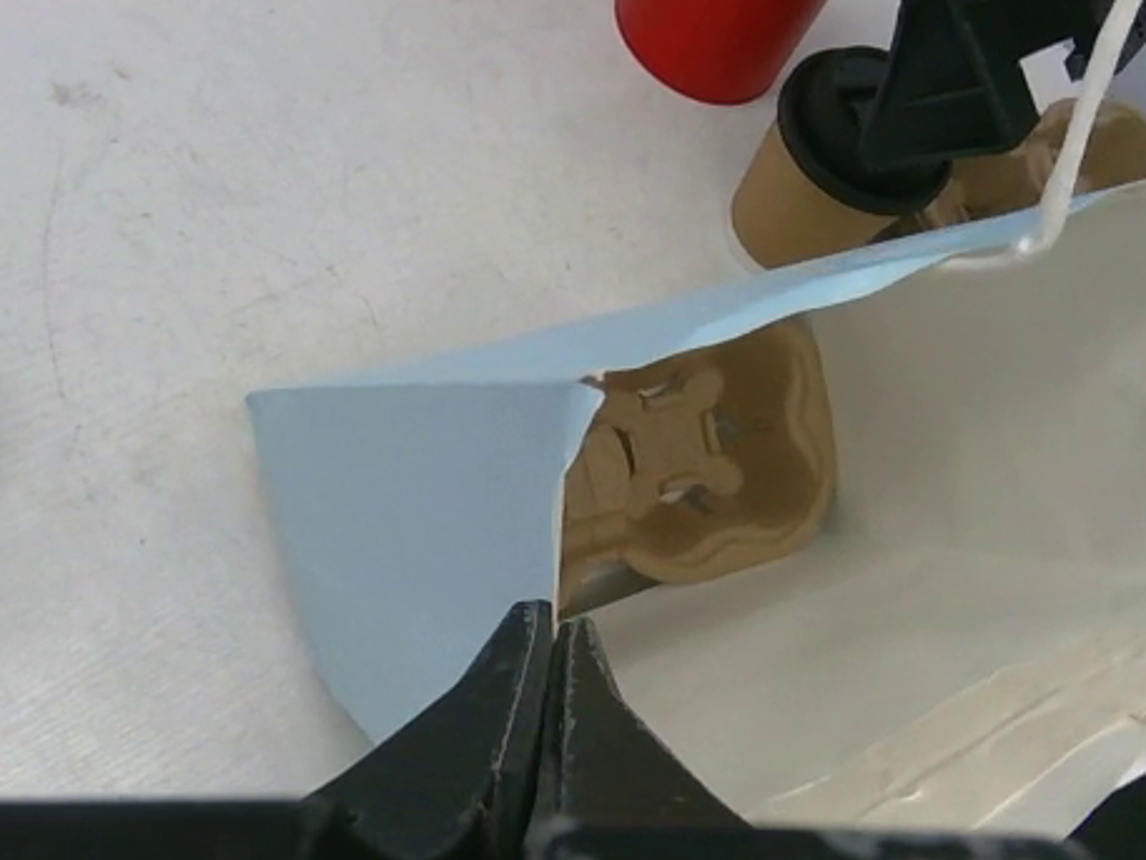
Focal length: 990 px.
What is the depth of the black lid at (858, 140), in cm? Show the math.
Real size ≈ 8.6 cm
Endpoints: (810, 55), (901, 214)
Size in pixels = √((901 - 810)² + (214 - 55)²) = 183 px
Depth = focal length · real size / size in pixels = 990 · 8.6 / 183 = 46.5 cm
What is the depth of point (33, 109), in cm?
42.4
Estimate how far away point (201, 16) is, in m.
0.468
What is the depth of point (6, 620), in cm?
35.5
